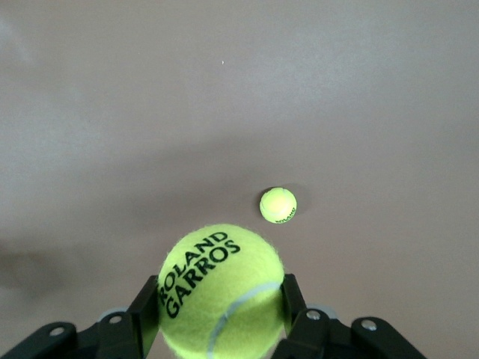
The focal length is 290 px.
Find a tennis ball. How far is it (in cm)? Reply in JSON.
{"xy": [221, 274], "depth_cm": 12.1}
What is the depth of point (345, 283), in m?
0.612
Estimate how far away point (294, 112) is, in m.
0.534
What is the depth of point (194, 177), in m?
0.573
